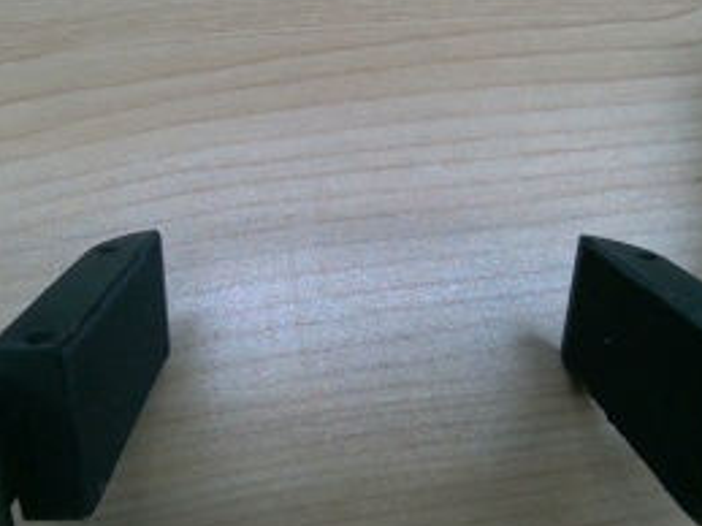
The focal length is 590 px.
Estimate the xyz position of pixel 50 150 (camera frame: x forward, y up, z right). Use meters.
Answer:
(0.124, 0.025, -0.066)

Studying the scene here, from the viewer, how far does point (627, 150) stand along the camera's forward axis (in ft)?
0.437

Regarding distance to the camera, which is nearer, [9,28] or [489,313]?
[489,313]

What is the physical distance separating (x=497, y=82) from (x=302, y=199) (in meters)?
0.056

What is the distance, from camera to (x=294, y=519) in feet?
0.315

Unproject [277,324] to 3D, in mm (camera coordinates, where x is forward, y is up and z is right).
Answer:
(110, -11, -14)

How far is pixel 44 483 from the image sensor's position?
65 millimetres

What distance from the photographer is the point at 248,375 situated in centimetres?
10.6

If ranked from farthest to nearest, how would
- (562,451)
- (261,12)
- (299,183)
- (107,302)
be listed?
(261,12), (299,183), (562,451), (107,302)

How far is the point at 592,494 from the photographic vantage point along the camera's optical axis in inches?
3.99

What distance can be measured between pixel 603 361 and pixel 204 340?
66mm

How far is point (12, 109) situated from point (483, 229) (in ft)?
0.356

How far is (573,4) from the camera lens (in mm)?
153

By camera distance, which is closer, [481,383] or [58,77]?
[481,383]

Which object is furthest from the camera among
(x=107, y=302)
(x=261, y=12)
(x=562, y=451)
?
(x=261, y=12)

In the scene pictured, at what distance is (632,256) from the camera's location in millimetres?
86

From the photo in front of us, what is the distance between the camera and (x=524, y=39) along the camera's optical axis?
0.481 ft

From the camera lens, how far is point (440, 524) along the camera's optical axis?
0.097 metres

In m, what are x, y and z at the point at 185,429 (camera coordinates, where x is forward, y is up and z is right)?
(0.101, -0.029, -0.029)

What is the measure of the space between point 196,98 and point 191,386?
6.7cm

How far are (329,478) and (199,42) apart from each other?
0.104 metres

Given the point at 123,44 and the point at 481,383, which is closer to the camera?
the point at 481,383

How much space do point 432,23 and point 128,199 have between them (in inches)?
3.40
